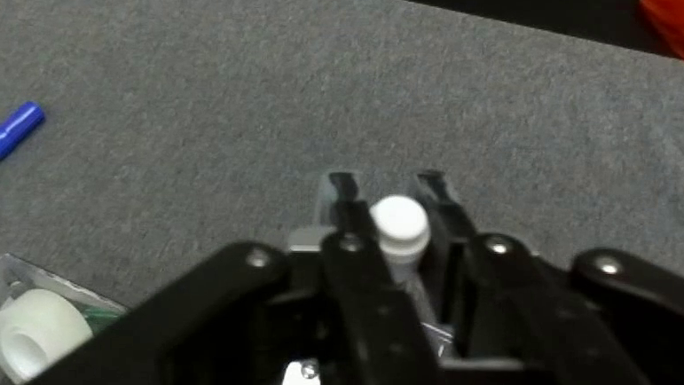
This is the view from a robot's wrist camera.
> Any idea how far the point at (425, 10) is from the point at (25, 278) in millimetres?
That's roughly 340 mm.
> Say the depth of the point at (153, 140). Give it in millimetres.
Close to 430 mm.
> What's the distance from my viewpoint to the point at (670, 144) in millimetres?
Around 444 mm.
